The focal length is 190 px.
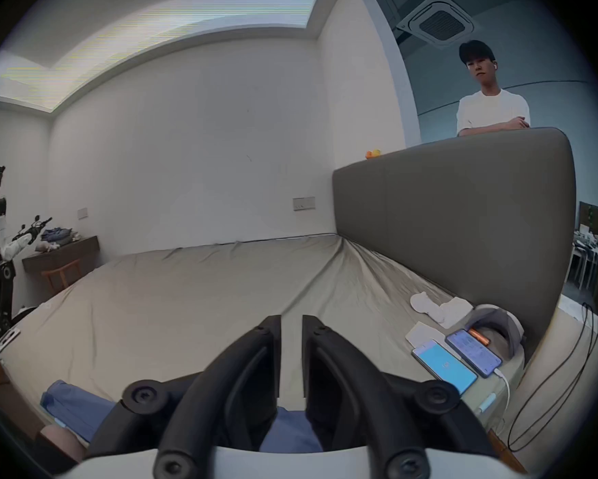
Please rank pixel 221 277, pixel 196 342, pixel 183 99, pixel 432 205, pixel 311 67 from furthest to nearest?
pixel 311 67 > pixel 183 99 > pixel 221 277 > pixel 432 205 > pixel 196 342

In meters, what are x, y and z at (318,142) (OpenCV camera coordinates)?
(0.160, -0.759, 1.409)

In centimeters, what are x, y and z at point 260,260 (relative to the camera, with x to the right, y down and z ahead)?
(-20.3, 11.2, 100.4)

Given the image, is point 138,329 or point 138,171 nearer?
point 138,329

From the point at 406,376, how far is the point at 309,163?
1.437m

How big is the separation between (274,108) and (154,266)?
1417 millimetres

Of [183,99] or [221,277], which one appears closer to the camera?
[221,277]

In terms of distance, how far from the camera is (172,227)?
131.9 cm

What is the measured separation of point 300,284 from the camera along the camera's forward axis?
721mm

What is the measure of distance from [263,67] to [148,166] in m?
1.239

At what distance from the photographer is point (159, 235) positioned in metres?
1.306

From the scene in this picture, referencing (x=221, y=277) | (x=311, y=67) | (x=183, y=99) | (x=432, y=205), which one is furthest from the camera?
(x=311, y=67)

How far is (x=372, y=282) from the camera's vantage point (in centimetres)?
67.7

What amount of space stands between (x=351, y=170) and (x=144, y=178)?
1.548 meters

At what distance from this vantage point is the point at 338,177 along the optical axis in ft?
4.321

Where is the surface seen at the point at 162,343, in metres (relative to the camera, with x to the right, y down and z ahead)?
(-0.363, 0.280, 0.386)

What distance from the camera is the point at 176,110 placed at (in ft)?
3.650

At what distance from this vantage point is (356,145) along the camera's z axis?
42.85 inches

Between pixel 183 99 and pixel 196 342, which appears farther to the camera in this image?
pixel 183 99

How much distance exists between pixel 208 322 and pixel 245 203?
1.050 metres

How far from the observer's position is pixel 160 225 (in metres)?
1.291

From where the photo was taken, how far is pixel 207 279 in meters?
0.796

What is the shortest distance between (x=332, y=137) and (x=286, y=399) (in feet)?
5.317
